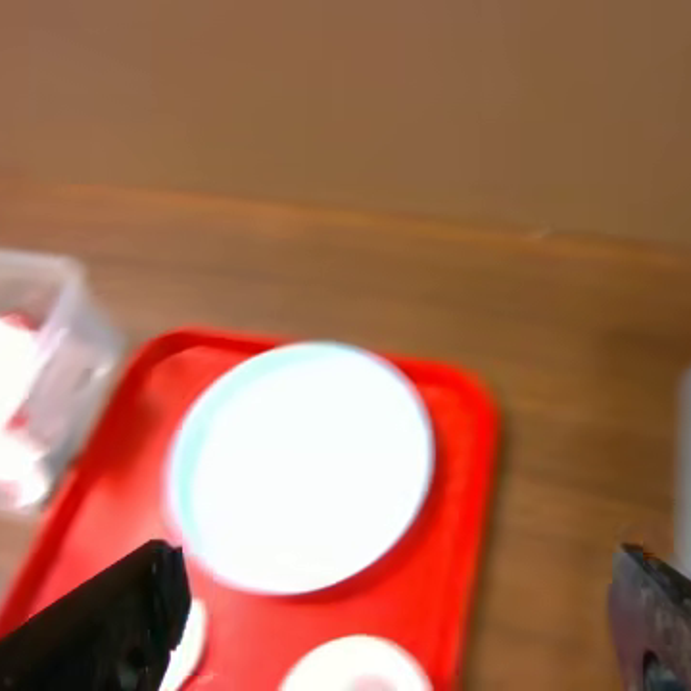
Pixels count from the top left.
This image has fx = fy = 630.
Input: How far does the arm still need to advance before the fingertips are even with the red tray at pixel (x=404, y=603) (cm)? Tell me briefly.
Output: Roughly 22.1 cm ahead of the tips.
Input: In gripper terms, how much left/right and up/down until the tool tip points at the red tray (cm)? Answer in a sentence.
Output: Jog 0.7 cm to the right and 24.4 cm down.
